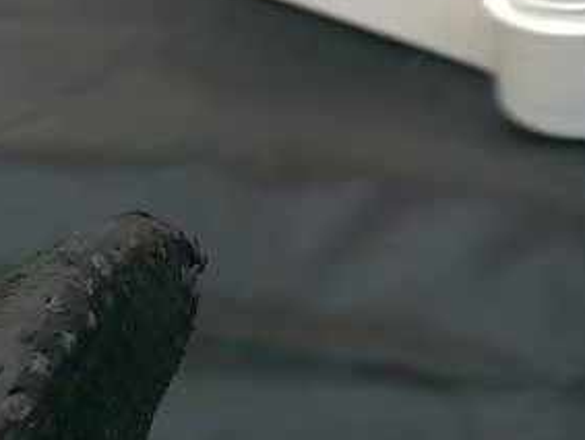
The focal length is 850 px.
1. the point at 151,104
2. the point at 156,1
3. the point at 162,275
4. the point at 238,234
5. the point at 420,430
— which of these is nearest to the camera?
the point at 162,275

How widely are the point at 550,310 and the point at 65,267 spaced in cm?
11.8

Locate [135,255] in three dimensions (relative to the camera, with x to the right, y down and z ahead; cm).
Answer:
(-1.6, 0.3, 8.9)

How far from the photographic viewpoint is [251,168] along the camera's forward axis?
0.236m

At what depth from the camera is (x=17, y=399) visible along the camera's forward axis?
6.8 cm

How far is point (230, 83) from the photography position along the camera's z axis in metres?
0.284

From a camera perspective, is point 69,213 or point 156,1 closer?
point 69,213

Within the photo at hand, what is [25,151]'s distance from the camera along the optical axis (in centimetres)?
26.5

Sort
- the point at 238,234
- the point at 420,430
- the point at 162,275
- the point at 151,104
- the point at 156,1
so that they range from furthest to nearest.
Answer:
the point at 156,1 → the point at 151,104 → the point at 238,234 → the point at 420,430 → the point at 162,275

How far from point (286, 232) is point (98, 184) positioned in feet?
0.208

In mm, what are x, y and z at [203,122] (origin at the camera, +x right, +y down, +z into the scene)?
(-27, -30, 264)

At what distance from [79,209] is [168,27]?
12.4 cm

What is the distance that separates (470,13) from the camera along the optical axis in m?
0.246

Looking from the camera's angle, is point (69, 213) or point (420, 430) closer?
point (420, 430)

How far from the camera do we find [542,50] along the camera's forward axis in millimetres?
203

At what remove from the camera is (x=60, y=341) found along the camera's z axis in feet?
0.241

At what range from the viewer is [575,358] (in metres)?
0.162

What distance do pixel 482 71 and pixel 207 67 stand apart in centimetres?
9.8

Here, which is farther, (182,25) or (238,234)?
(182,25)

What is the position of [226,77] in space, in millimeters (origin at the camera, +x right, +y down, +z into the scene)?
(-22, -49, 287)

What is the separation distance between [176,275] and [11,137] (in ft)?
0.641

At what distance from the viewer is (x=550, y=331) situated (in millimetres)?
169

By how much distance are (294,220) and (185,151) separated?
5.3 centimetres
